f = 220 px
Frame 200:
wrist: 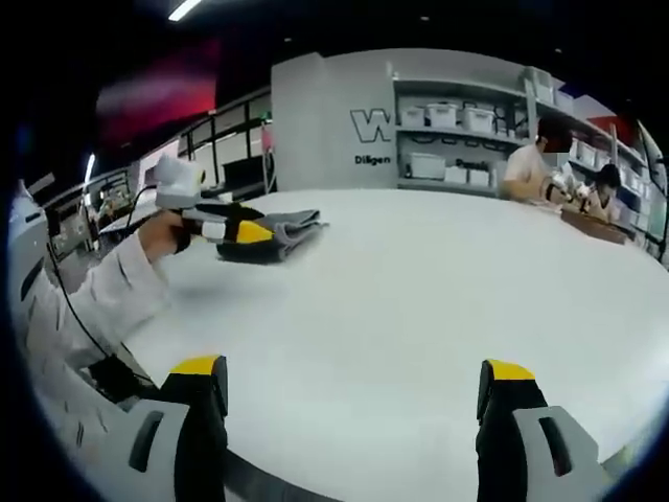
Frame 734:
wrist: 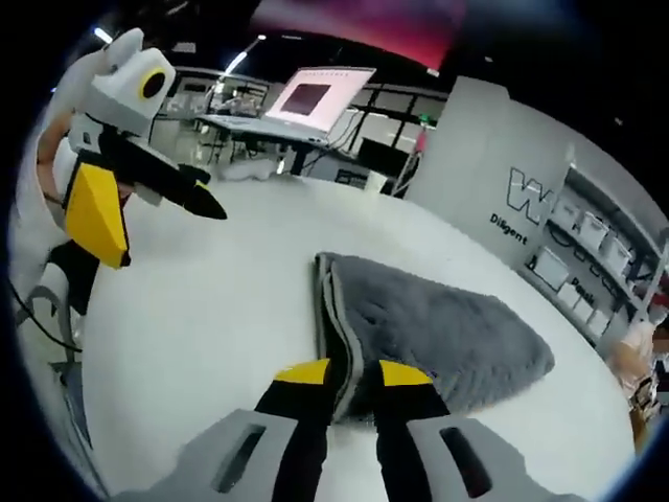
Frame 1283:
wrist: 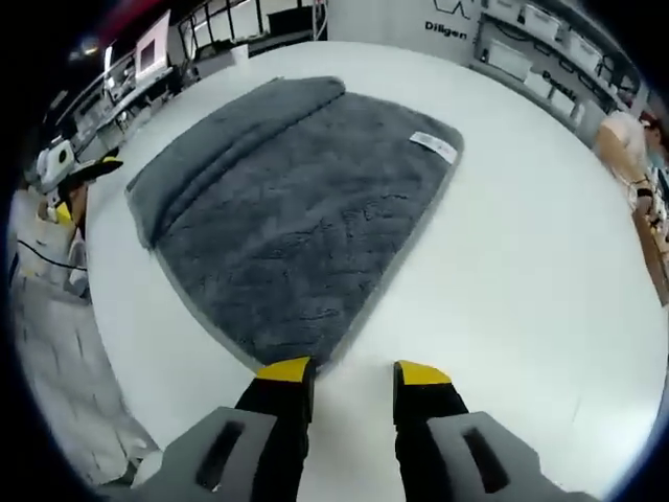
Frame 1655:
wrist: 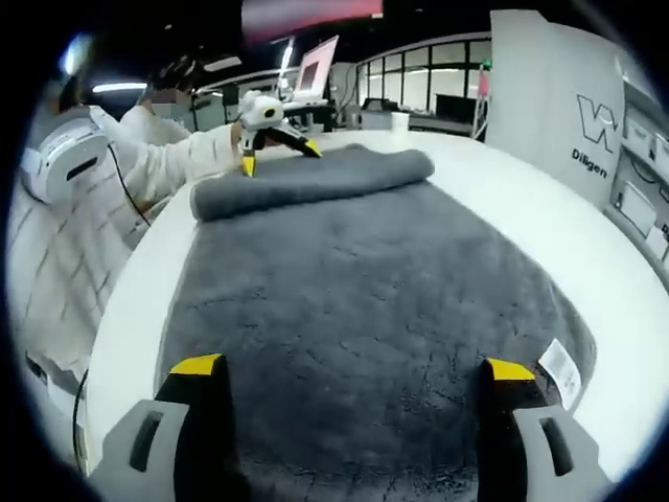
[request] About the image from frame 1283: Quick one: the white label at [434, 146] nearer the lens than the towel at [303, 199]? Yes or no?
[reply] No
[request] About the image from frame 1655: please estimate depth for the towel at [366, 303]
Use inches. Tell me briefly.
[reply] Measured from the camera, the towel at [366, 303] is 5.8 inches away.
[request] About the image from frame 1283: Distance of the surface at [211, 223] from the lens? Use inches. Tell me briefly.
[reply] The surface at [211, 223] has a depth from the camera of 6.4 inches.
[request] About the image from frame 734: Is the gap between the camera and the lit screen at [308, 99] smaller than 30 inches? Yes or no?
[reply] Yes
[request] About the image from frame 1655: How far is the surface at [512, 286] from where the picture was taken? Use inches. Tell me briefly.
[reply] The surface at [512, 286] lies at roughly 5.9 inches from the camera.
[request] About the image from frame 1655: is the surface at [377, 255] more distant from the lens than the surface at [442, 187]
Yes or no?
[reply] No
